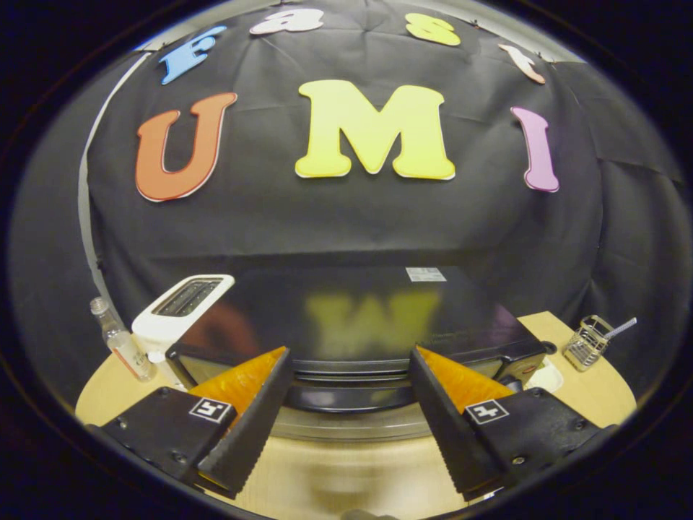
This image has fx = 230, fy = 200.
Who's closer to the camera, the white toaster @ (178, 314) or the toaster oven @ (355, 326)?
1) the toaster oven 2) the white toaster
1

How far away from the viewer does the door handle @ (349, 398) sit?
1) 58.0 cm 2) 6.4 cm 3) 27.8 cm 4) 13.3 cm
4

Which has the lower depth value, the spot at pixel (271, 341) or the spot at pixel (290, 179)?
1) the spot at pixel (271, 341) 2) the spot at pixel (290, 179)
1

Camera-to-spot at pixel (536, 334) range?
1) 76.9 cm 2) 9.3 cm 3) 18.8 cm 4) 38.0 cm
4

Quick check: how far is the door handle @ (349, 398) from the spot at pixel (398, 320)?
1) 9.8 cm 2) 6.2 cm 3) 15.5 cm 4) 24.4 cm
1

